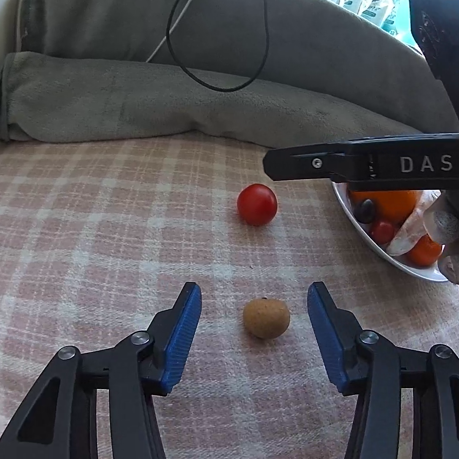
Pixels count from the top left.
The way the plate at column 343, row 194 must go, vertically in the frame, to land at the small brown round fruit at column 265, row 316 is down.
Pushing the small brown round fruit at column 265, row 316 to the tomato at column 256, row 202 moves it, in depth from the camera, farther
If the robot picked up the small brown round fruit at column 265, row 316, it would carry it to the plate at column 343, row 194 by moving it to the right in the frame.
In the photo, the plate at column 343, row 194 appears, relative to the tomato at column 256, row 202, more to the right.
Along the camera's depth axis, the plate at column 343, row 194 relative to the small brown round fruit at column 265, row 316 is farther.
versus the plate at column 343, row 194, the pink checked cloth at column 59, row 246 in camera depth: closer
For the pink checked cloth at column 59, row 246 to get to the plate at column 343, row 194, it must be dragged across the image to the right.
